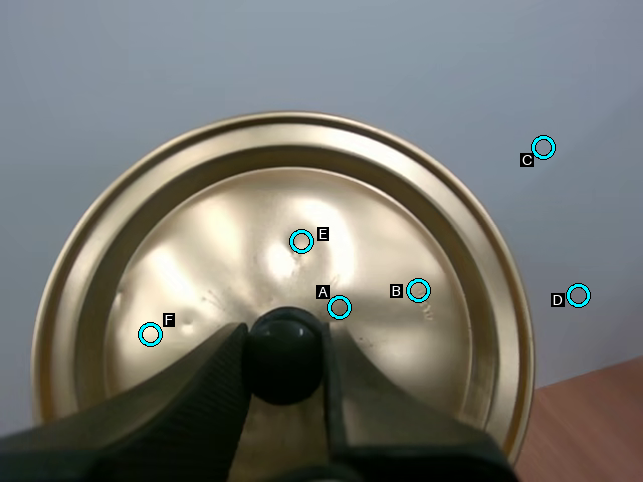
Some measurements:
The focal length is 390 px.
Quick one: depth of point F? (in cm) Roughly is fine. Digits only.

14

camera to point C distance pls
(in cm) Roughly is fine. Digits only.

38

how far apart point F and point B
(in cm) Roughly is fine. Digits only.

10

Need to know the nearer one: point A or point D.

point A

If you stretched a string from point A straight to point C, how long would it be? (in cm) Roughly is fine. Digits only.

34

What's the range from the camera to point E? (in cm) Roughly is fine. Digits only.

15

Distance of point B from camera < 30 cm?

Yes

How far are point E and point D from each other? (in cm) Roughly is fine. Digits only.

51

